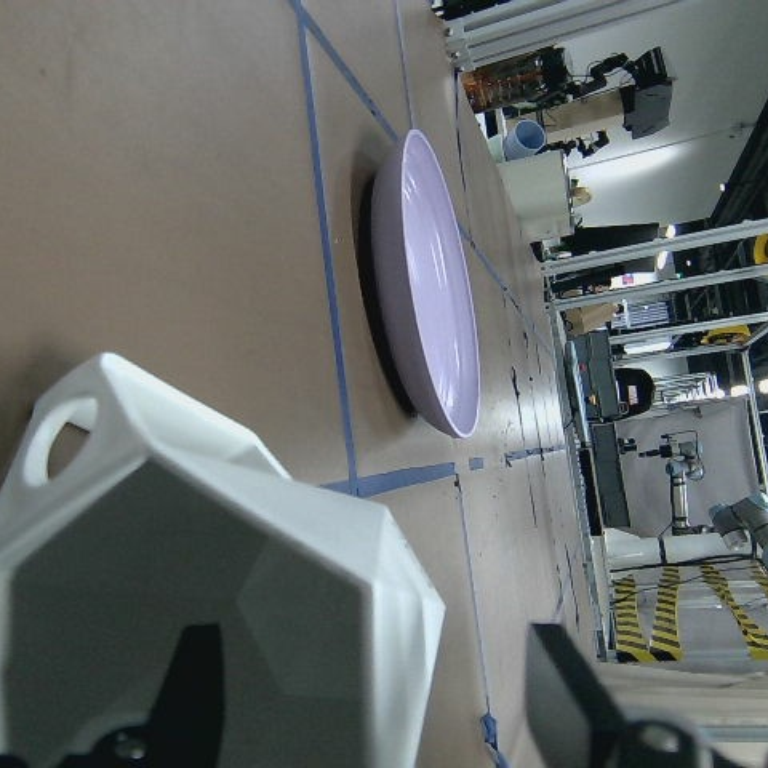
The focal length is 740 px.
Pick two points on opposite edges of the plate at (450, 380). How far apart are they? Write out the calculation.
Actual span ≈ 16.8 cm
Opposite edges: (399, 143), (447, 432)
Span in the image = √((447 − 399)² + (432 − 143)²) = 293 px
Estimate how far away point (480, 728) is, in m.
0.51
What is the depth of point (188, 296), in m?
0.23
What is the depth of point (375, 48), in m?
0.51
